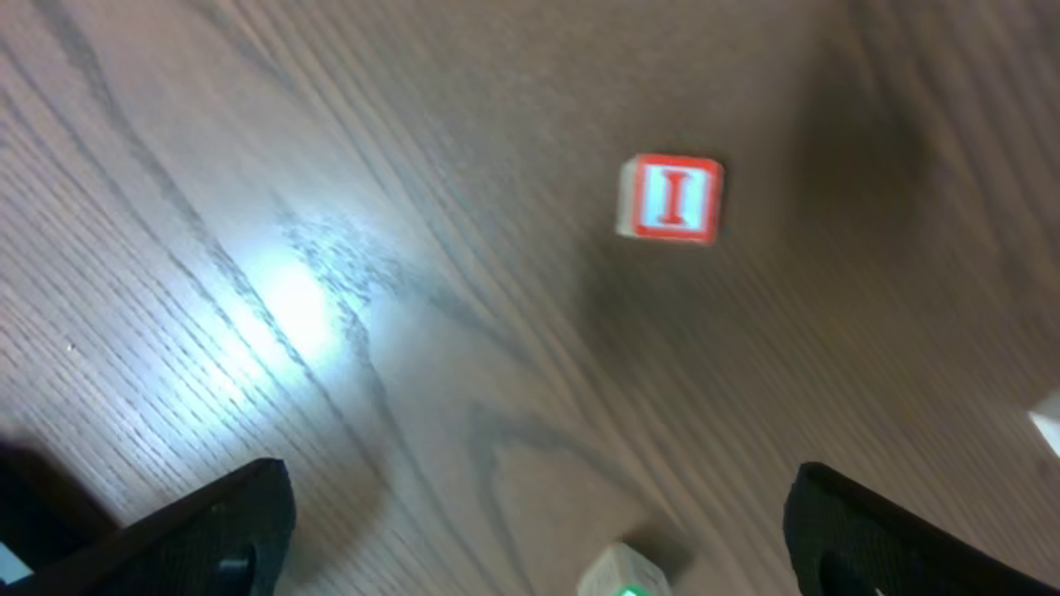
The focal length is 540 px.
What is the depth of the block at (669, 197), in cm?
18.9
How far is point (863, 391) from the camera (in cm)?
23.5
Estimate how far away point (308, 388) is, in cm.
23.1
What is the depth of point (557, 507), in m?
0.240
